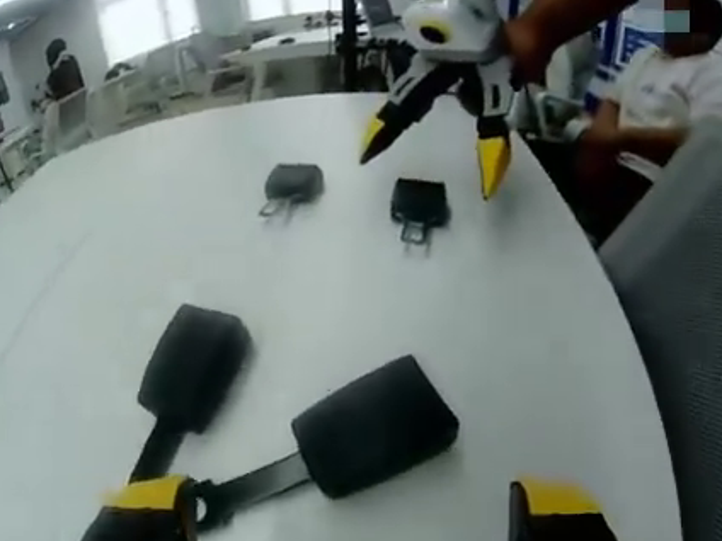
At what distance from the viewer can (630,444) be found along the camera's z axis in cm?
15.1

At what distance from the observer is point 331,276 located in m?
0.267

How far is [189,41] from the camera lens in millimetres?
3149

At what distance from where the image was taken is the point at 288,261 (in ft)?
0.931

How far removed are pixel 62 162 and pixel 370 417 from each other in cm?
100.9

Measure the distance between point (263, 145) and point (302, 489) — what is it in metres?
0.458

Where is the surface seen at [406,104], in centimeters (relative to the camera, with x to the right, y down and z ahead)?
(4.3, -15.8, 31.5)

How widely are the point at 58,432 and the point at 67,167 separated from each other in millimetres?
761

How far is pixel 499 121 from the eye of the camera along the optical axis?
0.262 meters

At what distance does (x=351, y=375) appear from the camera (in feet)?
0.665

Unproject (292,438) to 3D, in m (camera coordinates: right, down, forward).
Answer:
(-0.036, 0.088, 0.173)

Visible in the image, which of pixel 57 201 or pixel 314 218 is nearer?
pixel 314 218

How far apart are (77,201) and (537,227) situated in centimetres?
63.5

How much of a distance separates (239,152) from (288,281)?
0.303 meters

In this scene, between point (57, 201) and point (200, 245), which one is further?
point (57, 201)

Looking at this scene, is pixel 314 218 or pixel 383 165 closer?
pixel 314 218

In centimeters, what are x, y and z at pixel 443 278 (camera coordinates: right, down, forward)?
(6.1, 0.5, 26.2)

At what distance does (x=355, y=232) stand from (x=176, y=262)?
0.162 meters

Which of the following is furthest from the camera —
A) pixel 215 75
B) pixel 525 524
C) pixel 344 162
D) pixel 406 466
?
pixel 215 75

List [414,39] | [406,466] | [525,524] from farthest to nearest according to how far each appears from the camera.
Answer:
1. [414,39]
2. [406,466]
3. [525,524]

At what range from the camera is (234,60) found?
5.855 feet

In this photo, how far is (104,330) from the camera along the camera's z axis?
9.21 inches

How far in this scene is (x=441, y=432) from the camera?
0.495 feet
